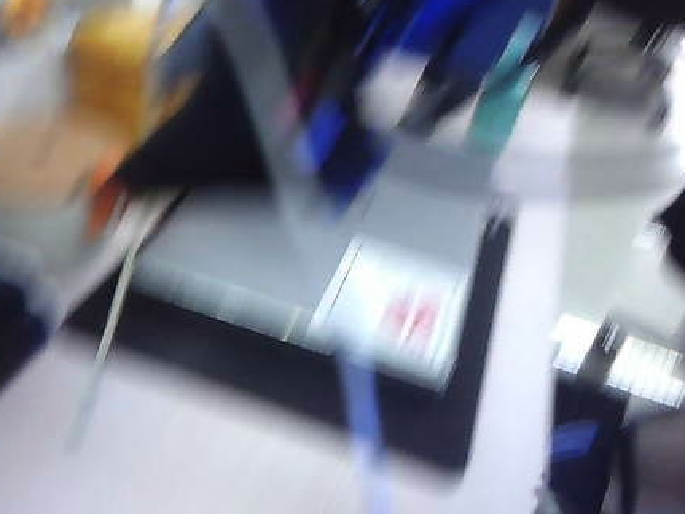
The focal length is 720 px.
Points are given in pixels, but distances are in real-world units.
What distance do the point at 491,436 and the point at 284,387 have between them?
0.427 ft

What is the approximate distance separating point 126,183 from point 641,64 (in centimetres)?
311.3

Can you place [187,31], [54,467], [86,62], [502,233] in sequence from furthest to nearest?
1. [502,233]
2. [86,62]
3. [54,467]
4. [187,31]

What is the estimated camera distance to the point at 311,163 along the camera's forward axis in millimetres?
188

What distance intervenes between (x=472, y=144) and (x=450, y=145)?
0.03m

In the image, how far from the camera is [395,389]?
1.525 feet

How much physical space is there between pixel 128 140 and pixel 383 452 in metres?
0.30

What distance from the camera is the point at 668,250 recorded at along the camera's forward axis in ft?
3.94

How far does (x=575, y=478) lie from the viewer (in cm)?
96.9

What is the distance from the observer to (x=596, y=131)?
2.43 meters

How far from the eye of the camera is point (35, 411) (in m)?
0.41

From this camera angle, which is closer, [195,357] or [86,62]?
[195,357]

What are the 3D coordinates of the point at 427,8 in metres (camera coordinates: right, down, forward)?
(0.025, -0.073, 0.211)

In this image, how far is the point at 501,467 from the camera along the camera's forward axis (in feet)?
1.43

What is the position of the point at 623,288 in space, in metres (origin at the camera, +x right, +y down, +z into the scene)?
(0.686, 0.077, 1.797)

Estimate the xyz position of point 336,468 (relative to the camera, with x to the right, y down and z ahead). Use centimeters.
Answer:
(-0.3, 11.9, 41.4)

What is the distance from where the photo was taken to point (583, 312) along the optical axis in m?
1.70

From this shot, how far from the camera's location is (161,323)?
47.7 centimetres

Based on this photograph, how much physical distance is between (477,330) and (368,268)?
89 millimetres

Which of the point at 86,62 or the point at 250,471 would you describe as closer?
the point at 250,471

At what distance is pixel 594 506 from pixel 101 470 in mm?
810

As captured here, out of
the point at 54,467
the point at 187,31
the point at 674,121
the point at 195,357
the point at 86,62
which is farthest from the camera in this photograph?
the point at 674,121

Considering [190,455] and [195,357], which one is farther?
[195,357]
